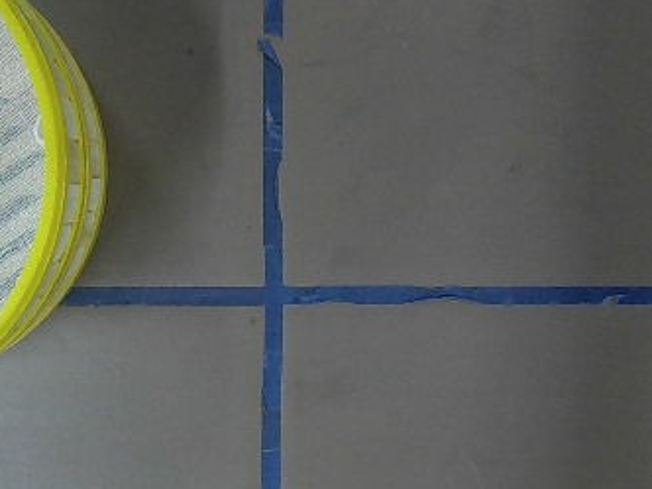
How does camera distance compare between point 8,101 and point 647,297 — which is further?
point 647,297

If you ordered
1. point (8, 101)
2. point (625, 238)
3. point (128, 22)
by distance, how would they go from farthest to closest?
point (625, 238) > point (128, 22) > point (8, 101)

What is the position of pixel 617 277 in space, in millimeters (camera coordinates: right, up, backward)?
(150, -18, -497)

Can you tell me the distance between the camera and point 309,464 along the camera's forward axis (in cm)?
48.8

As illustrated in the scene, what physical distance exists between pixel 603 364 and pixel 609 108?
132mm

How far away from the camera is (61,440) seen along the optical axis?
0.47 m

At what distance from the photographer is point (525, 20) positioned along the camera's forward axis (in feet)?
1.59

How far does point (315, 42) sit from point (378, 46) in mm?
32

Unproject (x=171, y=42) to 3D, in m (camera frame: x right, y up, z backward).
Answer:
(-0.079, 0.103, -0.469)

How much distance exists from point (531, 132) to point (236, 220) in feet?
0.52

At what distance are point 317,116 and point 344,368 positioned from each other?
5.21 inches

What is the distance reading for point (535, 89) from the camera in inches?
19.19

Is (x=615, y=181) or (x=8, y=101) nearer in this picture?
(x=8, y=101)

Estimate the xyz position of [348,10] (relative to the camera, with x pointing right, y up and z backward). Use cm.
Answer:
(1.1, 11.8, -47.6)

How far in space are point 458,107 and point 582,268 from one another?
4.17 inches

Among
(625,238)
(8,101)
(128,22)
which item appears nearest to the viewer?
(8,101)

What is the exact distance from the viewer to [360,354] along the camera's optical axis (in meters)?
0.49

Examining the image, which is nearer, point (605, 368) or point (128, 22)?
point (128, 22)

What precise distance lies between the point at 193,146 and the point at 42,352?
0.445ft

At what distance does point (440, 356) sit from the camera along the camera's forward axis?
491 millimetres

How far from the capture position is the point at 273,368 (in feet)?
1.58

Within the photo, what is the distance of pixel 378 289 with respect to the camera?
1.594 feet

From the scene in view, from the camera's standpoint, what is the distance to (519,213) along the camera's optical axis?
490 mm
